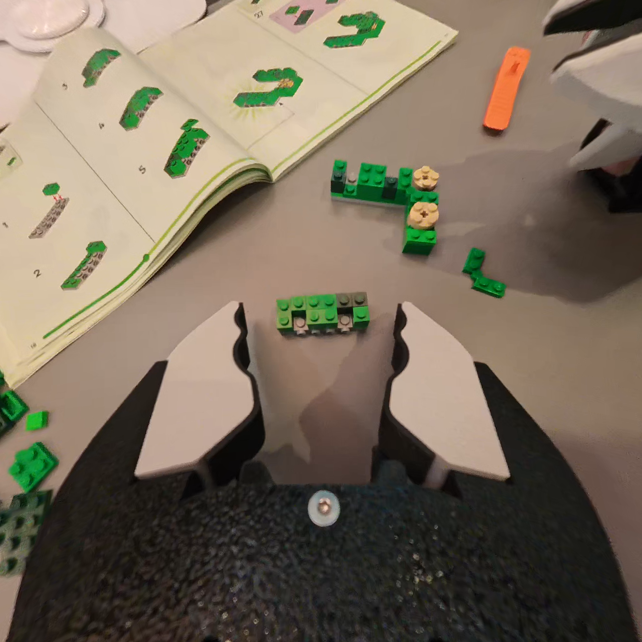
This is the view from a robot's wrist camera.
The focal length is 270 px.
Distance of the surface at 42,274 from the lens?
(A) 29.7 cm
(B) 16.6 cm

(B)

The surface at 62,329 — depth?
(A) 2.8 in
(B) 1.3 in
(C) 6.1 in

(C)

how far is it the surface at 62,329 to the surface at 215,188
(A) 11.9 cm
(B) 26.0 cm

(A)

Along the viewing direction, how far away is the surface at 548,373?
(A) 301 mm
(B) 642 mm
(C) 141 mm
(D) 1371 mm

(C)

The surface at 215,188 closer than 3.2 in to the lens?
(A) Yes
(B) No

(B)

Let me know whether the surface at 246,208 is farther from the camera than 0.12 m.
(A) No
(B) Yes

(B)

